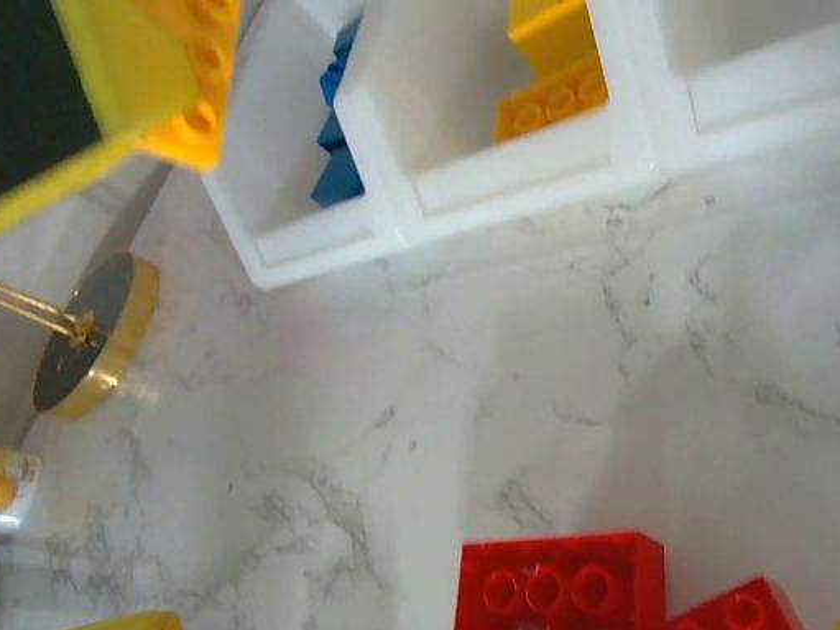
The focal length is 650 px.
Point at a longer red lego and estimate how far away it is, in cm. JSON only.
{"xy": [589, 591], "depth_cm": 18.8}
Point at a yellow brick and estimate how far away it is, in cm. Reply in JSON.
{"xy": [553, 33], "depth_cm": 29.3}
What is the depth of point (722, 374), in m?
0.21
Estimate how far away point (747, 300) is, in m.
0.21
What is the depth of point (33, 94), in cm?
11.8
